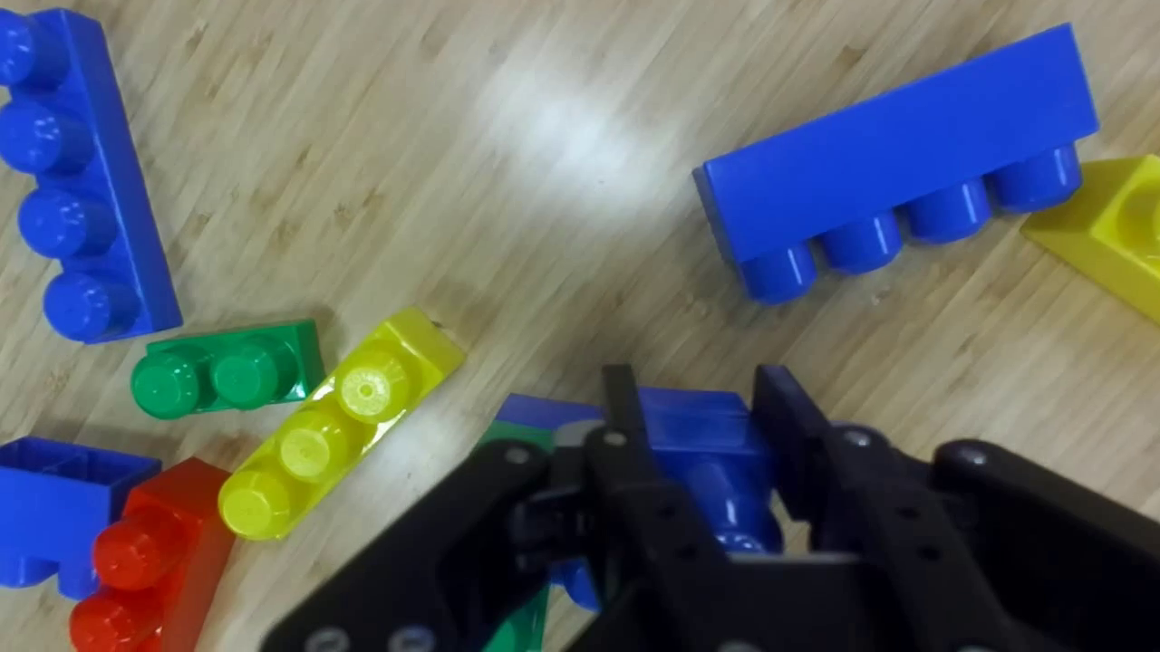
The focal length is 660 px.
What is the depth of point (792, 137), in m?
0.225
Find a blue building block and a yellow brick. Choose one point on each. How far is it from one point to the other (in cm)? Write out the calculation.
Blue building block: at (981, 125), depth ≈ 22.3 cm
Yellow brick: at (404, 359), depth ≈ 23.4 cm
Offset in the image plane ≈ 21.1 cm
Depth offset = 23.4 − 22.3 = 1.1 cm
Total distance = √(offset in the image plane² + depth offset²) = √(21.1² + 1.1²) = 21.1 cm
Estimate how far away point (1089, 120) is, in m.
0.222
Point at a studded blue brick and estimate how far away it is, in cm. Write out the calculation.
Pixel: (66, 481)
Opposite edges: (58, 579), (82, 447)
Apparent size = √((82 − 58)² + (579 − 447)²) = 134 px
Physical size ≈ 5.6 cm
Distance = focal length × physical size / apparent size = 660 × 5.6 / 134 = 27.6 cm
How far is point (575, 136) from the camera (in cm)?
25.9
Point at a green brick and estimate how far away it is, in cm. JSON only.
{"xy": [251, 368], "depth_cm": 24.1}
